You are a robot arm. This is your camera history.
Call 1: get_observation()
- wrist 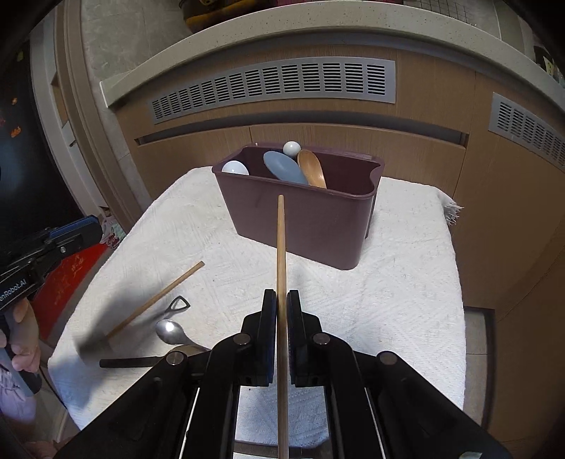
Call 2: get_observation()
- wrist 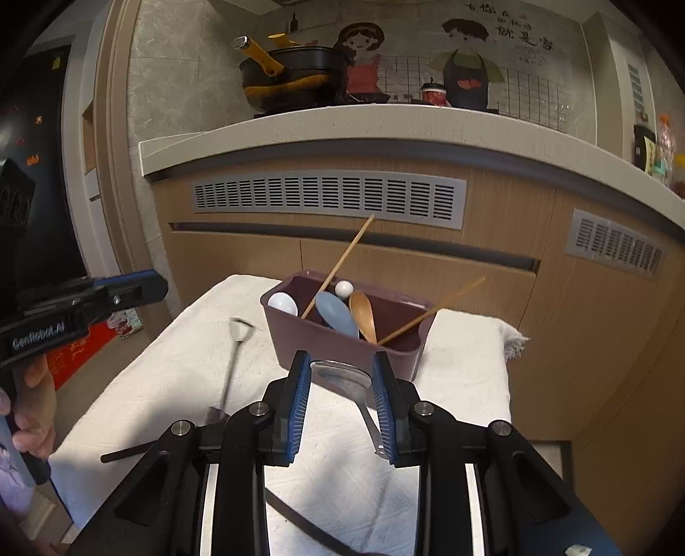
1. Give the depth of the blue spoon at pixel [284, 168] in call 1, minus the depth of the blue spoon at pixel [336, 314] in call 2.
-2.2 in
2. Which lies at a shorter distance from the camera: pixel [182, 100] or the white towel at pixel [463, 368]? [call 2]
The white towel at pixel [463, 368]
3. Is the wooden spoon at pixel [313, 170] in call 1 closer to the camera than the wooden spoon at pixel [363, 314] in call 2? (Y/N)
Y
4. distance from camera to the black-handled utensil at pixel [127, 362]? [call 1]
7.1 in
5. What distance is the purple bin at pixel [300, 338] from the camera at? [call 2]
11.3 in
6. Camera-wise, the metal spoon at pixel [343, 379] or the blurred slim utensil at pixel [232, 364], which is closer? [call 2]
The metal spoon
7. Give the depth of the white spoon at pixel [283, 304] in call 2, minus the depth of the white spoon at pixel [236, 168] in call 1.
2.1 in
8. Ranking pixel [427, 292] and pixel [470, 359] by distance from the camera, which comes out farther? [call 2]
Pixel [427, 292]
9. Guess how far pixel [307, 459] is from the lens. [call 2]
9.1 in
